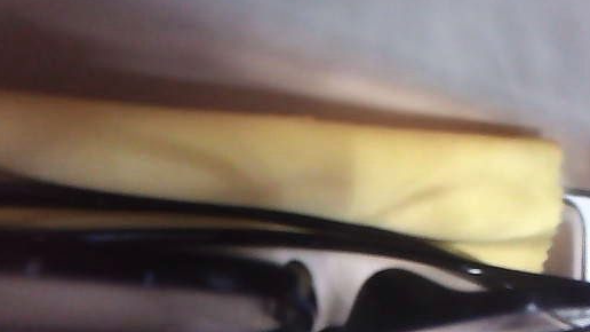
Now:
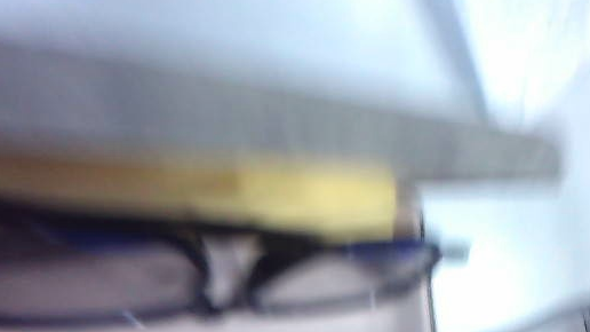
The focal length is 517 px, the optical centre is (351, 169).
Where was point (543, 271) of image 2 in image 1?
out of view
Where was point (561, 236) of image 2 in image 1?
out of view
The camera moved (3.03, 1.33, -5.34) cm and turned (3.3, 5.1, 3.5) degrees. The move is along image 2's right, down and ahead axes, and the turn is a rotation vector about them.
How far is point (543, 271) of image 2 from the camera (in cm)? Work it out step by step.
In image 1: out of view, so can't triangulate
Depth ≈ 25.4 cm
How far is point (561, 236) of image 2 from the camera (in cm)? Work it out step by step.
In image 1: out of view, so can't triangulate
Depth ≈ 26.1 cm
